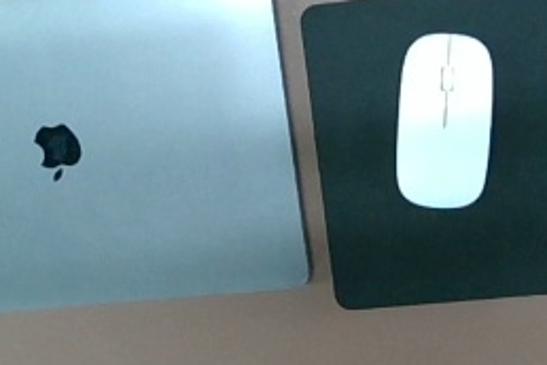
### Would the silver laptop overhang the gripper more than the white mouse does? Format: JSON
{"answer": "yes"}

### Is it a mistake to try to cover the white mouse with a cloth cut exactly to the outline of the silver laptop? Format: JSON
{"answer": "no"}

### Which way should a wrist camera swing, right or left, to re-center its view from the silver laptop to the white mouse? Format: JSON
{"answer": "right"}

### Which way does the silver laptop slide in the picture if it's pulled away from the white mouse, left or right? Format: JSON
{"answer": "left"}

